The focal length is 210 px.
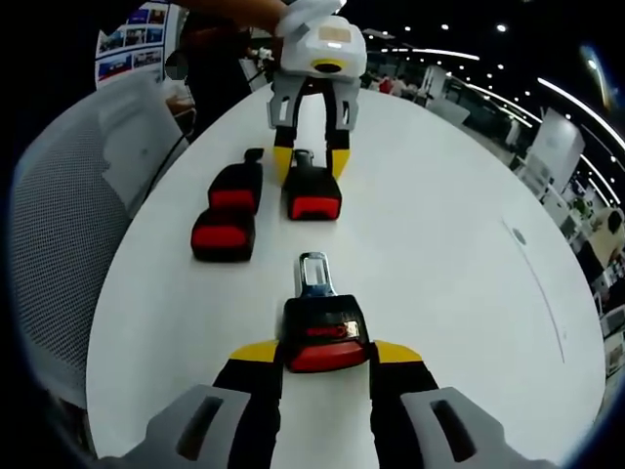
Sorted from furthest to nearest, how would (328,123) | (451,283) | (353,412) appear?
(328,123) → (451,283) → (353,412)

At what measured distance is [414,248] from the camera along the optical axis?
0.21 metres

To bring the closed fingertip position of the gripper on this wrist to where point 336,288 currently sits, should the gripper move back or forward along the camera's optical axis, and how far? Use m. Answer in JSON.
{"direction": "forward", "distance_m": 0.041}

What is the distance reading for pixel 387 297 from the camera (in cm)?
16.6

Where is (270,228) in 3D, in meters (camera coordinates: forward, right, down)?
(0.200, -0.048, -0.013)

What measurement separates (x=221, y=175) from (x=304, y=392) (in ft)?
0.70

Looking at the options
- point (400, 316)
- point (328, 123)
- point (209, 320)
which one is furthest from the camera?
point (328, 123)

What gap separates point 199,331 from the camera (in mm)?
125

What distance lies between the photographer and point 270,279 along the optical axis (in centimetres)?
16.4

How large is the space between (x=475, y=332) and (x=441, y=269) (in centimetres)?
7.9

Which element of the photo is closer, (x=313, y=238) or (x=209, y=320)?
(x=209, y=320)

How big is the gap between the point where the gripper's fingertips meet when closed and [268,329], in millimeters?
43

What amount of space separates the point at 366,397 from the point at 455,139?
3.004ft

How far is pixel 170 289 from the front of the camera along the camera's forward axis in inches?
5.55

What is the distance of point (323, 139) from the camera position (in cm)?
36.3

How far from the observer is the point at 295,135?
0.21 meters

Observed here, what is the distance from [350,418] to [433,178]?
379mm

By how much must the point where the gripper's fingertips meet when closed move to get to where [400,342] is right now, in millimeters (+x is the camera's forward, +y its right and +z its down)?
(15, 60, 17)

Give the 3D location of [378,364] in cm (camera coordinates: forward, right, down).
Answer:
(7.7, 2.6, 5.5)

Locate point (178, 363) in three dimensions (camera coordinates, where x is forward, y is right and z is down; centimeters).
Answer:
(10.5, -10.2, 8.9)

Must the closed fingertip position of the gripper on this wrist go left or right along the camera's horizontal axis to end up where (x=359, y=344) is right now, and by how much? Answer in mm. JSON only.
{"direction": "right", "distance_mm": 20}

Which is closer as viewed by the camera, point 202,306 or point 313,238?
point 202,306

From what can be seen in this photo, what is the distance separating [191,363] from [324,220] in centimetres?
18.1

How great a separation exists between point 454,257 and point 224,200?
0.26 m

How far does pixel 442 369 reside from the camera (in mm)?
124

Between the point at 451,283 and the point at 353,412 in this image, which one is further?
the point at 451,283

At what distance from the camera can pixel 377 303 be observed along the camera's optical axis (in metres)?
0.16
